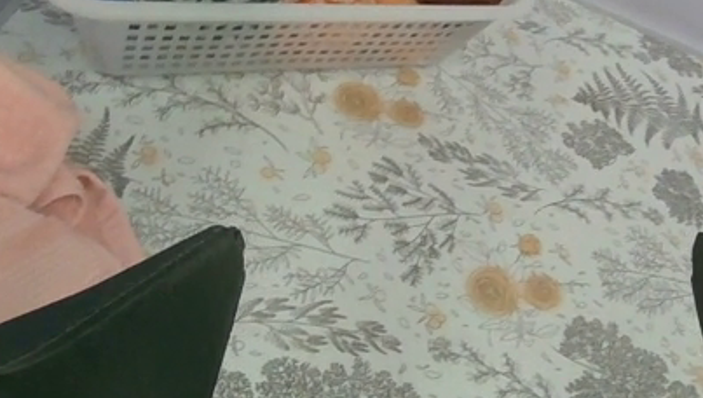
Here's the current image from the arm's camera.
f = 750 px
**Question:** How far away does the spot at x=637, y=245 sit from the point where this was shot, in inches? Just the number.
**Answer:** 23.5

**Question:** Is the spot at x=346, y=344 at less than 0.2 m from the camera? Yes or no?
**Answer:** no

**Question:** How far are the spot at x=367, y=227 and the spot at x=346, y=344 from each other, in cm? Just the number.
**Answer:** 8.9

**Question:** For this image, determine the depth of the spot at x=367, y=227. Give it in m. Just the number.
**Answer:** 0.539

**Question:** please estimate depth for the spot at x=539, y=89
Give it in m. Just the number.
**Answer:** 0.665

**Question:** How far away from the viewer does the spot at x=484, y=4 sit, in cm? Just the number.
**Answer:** 58.0

